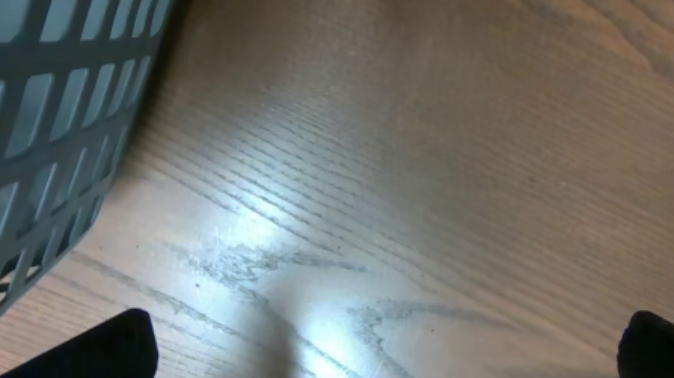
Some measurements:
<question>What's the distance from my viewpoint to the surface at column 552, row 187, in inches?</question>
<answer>11.5 inches</answer>
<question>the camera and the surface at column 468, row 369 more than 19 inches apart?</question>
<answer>No</answer>
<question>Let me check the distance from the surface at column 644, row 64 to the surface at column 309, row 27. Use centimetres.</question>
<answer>19.8 centimetres</answer>
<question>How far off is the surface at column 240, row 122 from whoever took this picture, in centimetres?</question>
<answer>29.4 centimetres</answer>
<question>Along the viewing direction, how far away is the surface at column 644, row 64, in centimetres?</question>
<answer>26.9 centimetres</answer>
